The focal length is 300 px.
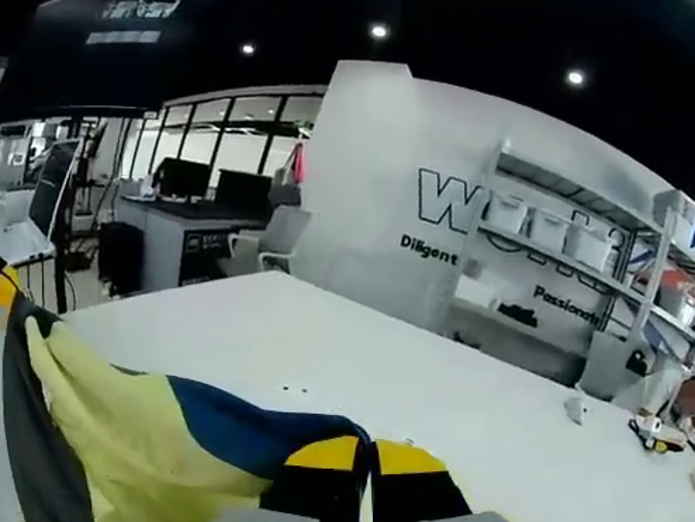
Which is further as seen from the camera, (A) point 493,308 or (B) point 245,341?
(A) point 493,308

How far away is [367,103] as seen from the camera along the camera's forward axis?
8.575 ft

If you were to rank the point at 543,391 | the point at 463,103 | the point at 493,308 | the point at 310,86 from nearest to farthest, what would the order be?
the point at 543,391
the point at 493,308
the point at 463,103
the point at 310,86

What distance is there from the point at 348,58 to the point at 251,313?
304.4 centimetres

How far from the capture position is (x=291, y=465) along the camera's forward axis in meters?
0.074

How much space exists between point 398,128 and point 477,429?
263.1 cm

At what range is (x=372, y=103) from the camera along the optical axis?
102.52 inches

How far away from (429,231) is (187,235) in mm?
1990

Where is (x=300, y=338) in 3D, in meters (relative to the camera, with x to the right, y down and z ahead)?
(-0.111, 0.179, 0.671)

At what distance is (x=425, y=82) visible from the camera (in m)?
2.444

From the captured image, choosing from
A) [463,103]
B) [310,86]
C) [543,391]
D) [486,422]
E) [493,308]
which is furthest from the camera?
[310,86]

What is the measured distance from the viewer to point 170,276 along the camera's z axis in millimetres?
1989

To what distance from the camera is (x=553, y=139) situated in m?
2.088

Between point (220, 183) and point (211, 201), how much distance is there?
1.842ft

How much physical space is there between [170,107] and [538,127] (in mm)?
5761

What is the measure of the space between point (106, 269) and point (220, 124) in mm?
2900

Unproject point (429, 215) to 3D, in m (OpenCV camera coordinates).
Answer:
(0.724, -0.412, 2.558)

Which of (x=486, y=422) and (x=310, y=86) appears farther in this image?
(x=310, y=86)

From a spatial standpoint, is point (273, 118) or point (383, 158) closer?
point (383, 158)

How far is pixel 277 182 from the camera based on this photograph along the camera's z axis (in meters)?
2.625

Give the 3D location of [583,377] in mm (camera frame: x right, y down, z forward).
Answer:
(1438, 655, 1281)

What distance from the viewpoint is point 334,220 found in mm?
2790

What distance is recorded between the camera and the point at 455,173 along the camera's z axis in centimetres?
246.2
